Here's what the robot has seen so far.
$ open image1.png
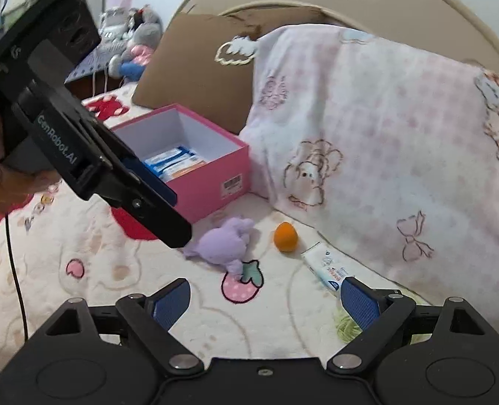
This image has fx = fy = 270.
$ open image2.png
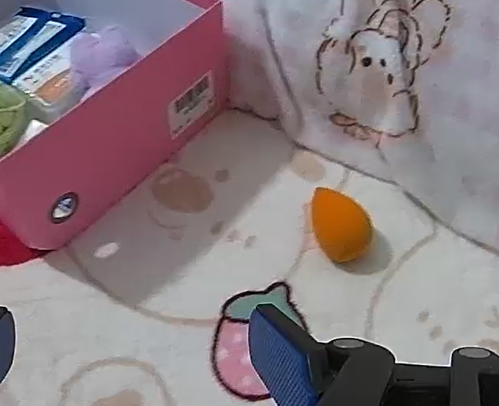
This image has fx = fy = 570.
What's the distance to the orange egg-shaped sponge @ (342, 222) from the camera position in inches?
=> 15.0
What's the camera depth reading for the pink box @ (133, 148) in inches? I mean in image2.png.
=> 15.8
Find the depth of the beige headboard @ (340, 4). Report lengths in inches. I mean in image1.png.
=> 17.8
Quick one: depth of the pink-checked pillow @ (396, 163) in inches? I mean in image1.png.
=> 14.5
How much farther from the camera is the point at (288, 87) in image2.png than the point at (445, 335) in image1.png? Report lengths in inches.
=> 14.9
